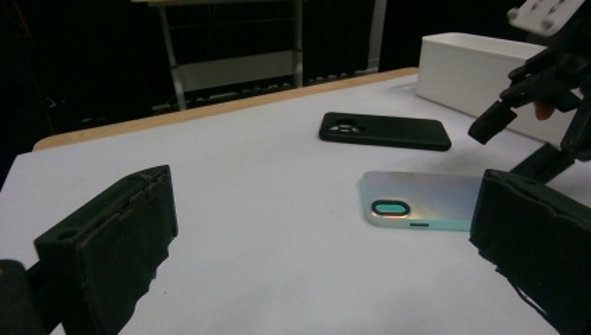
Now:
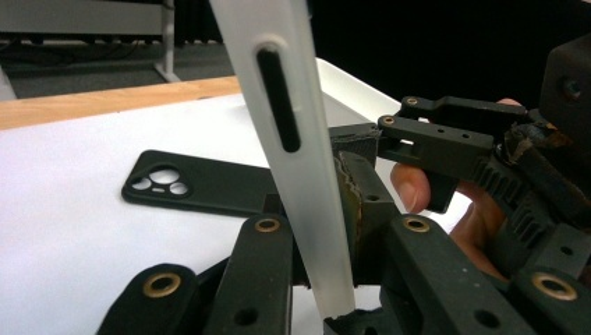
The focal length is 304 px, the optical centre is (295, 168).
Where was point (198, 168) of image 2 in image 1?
[368, 119]
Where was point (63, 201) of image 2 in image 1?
[284, 140]
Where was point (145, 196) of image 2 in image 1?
[337, 134]
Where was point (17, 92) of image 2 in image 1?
hidden
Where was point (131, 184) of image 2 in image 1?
[325, 128]
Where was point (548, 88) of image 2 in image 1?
moved
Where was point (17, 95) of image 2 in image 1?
hidden
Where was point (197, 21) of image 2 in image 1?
[318, 60]
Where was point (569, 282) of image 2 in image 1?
on the gripper
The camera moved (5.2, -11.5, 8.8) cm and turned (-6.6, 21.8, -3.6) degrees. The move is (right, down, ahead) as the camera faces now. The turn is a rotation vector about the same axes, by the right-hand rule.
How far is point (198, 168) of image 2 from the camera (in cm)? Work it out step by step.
Match in image 1: (368, 119)
Lens distortion: small
Without the rotation = (368, 119) rotated by (6.6, -21.8, 3.6) degrees = (255, 84)
Disparity in y = 84 - 168 = -84 px
Pixels from centre = 84 - 168 = -84 px
Depth = (focal length * move down - pixels from centre * move ahead) / disparity = (304 * (-11.5) - (-84) * 8.8) / (-84) = (-3496 - (-739.2)) / (-84) = -2756.8 / (-84) = 32.8 cm
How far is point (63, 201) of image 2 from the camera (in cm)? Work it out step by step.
Match in image 1: (284, 140)
Lens distortion: small
Without the rotation = (284, 140) rotated by (6.6, -21.8, 3.6) degrees = (162, 95)
Disparity in y = 95 - 201 = -106 px
Pixels from centre = 95 - 168 = -73 px
Depth = (focal length * move down - pixels from centre * move ahead) / disparity = (304 * (-11.5) - (-73) * 8.8) / (-106) = (-3496 - (-642.4)) / (-106) = -2853.6 / (-106) = 26.9 cm
